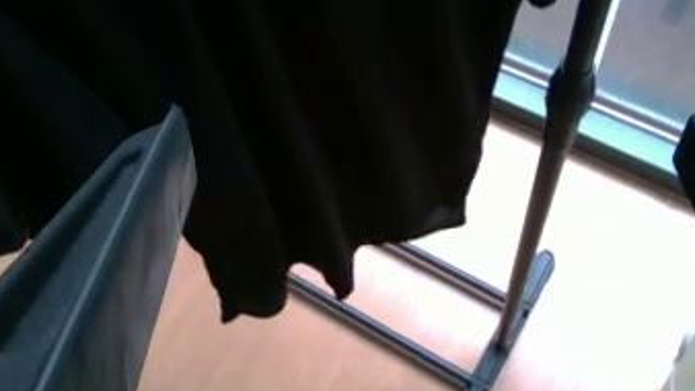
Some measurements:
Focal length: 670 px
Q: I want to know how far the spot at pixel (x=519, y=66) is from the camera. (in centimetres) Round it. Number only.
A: 135
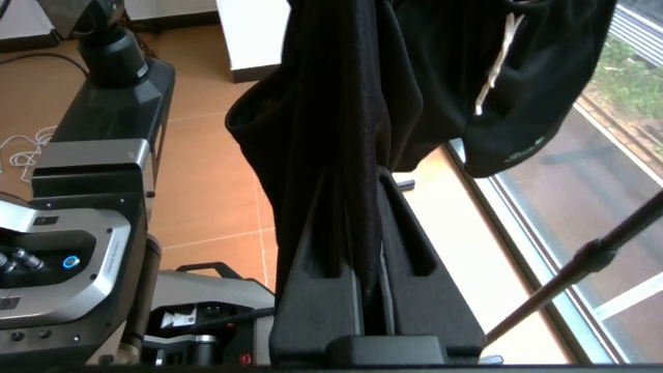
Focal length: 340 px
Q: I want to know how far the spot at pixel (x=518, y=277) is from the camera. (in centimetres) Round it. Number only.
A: 119
